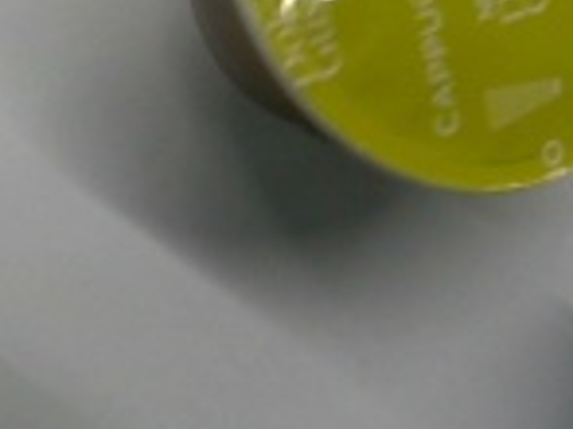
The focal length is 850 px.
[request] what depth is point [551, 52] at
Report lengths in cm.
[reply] Approximately 8.6 cm.
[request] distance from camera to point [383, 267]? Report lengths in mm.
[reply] Approximately 106 mm.
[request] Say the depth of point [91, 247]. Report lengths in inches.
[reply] Approximately 3.9 in.
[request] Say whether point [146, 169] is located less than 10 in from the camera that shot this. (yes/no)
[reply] Yes.
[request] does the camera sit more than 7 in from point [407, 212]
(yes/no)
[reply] No.
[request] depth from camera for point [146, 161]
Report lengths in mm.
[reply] Approximately 105 mm.
